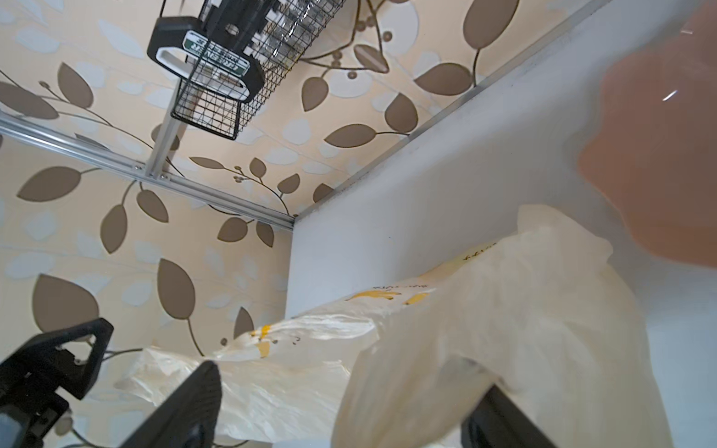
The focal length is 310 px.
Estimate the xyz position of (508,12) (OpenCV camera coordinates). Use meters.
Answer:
(0.222, -0.297, 0.456)

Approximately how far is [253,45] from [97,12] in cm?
32.9

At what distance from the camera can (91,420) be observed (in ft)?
1.966

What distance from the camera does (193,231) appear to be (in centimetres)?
83.2

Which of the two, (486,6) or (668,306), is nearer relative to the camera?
(668,306)

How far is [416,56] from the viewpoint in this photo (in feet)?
1.693

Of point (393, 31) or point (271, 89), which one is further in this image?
point (393, 31)

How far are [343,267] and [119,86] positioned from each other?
57.4cm

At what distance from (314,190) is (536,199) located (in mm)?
582

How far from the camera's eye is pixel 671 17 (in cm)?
35.6

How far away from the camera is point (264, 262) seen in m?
0.945

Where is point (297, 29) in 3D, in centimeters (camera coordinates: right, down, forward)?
(-6.4, -19.1, 30.4)

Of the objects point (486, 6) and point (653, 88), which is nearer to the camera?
point (653, 88)

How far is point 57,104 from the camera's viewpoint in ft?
1.934

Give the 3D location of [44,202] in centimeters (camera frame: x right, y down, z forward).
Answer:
(-70.2, -4.4, 63.6)

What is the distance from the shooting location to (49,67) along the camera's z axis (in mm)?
515

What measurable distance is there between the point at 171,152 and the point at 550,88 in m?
0.789

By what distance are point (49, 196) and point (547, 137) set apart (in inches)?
38.60

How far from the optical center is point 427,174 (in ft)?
1.918

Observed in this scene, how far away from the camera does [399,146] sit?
2.280 ft

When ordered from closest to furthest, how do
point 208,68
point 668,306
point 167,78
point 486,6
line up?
point 668,306, point 208,68, point 486,6, point 167,78

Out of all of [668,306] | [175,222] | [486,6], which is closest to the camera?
[668,306]

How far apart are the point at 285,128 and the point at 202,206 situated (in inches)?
15.51
